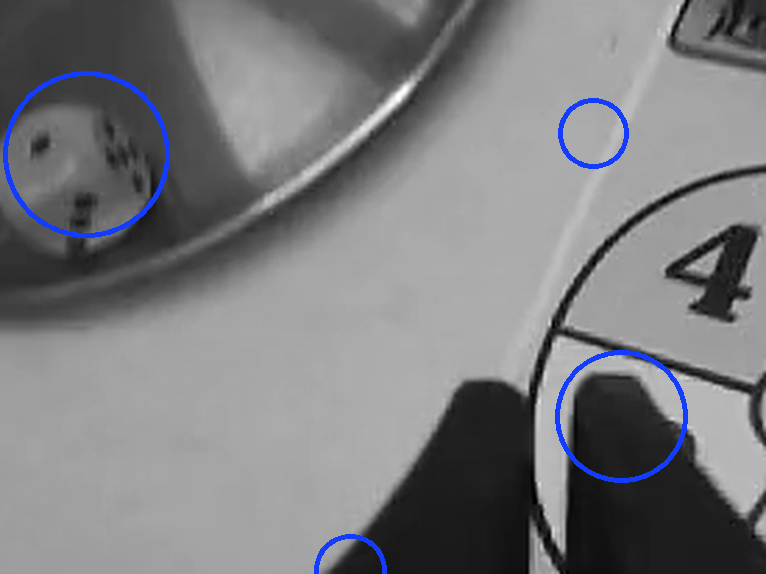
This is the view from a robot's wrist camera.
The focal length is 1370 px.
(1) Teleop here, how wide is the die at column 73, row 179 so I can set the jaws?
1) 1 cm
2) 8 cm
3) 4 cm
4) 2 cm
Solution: 3)
